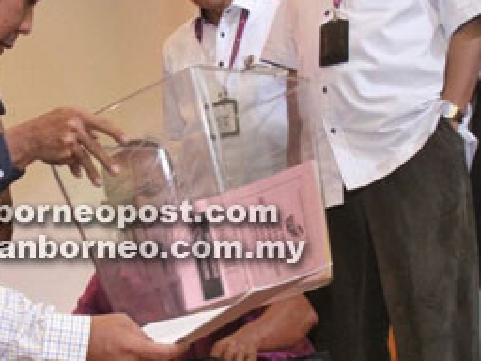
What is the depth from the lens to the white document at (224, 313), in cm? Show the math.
Edges: (148, 336), (308, 288)
Physical size across the line of sight ≈ 21.6 cm
Apparent size = √((308 - 148)² + (336 - 288)²) = 167 px
Focal length ≈ 1120 px
Depth = focal length × physical size / apparent size = 1120 × 21.6 / 167 = 144.9 cm
